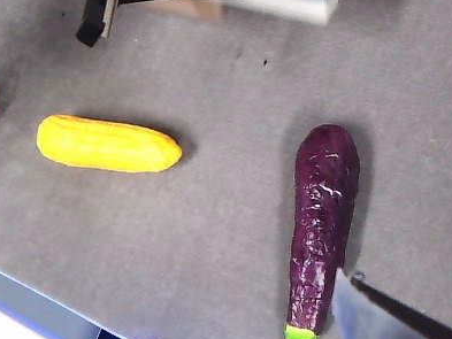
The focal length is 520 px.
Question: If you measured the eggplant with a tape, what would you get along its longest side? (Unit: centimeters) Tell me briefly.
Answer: 15.0 cm end to end.

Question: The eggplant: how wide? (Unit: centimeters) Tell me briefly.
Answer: 3.5 cm or so.

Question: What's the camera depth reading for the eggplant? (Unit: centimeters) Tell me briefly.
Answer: 35.5 cm, roughly.

